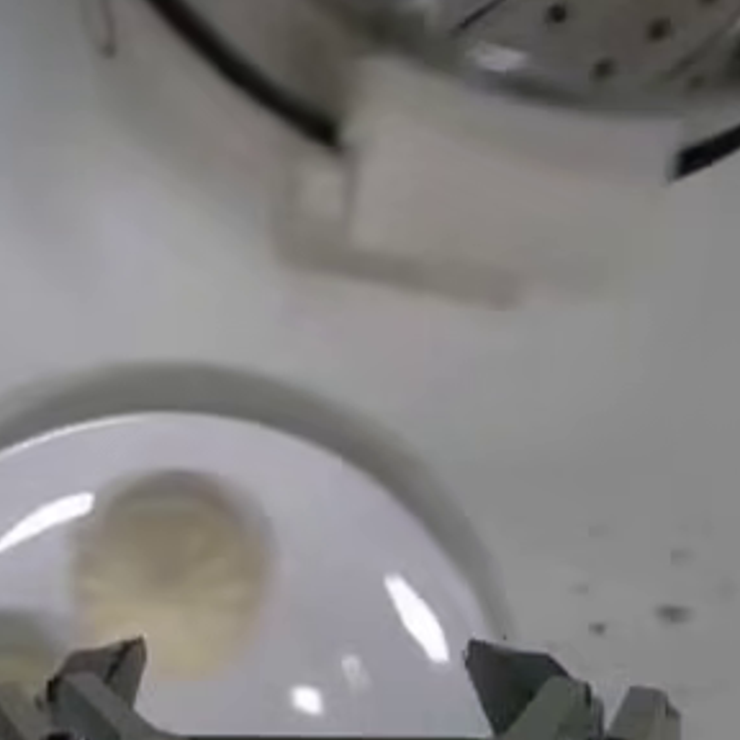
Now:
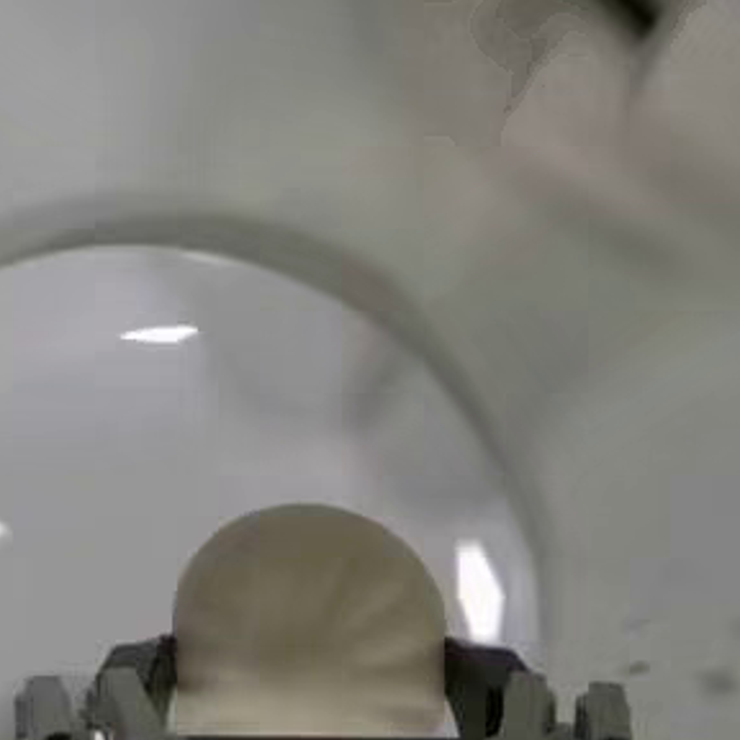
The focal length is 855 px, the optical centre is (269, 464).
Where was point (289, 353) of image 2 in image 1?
[195, 473]
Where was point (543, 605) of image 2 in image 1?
[486, 604]
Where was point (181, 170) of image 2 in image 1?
[54, 353]
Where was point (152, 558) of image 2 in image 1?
[143, 686]
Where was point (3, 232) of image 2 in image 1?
out of view
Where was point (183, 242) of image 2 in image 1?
[77, 411]
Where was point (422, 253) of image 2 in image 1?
[280, 347]
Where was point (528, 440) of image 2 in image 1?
[427, 470]
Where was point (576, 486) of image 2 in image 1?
[484, 493]
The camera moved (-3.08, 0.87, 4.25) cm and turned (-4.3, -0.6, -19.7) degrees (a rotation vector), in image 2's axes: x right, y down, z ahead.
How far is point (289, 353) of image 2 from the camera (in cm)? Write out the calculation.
Same point in image 1: (195, 473)
Lens distortion: small
With the camera's turn undone = (195, 473) rotated by (4.3, 0.6, 19.7) degrees = (216, 386)
Disparity in x = 216 − 289 = -73 px
Pixels from centre = 216 − 269 = -53 px
Depth = (focal length × move right − pixels from centre × move ahead) ÷ disparity = (855 × (-3.08) − (-53) × 4.25) ÷ (-73) = (-2633.4 − (-225.25)) ÷ (-73) = -2408.15 ÷ (-73) = 33.0 cm
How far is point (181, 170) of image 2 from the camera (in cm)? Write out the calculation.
Same point in image 1: (54, 353)
Lens distortion: small
With the camera's turn undone = (54, 353) rotated by (4.3, 0.6, 19.7) degrees = (122, 223)
Disparity in x = 122 − 181 = -59 px
Pixels from centre = 122 − 269 = -147 px
Depth = (focal length × move right − pixels from centre × move ahead) ÷ disparity = (855 × (-3.08) − (-147) × 4.25) ÷ (-59) = (-2633.4 − (-624.75)) ÷ (-59) = -2008.65 ÷ (-59) = 34.0 cm
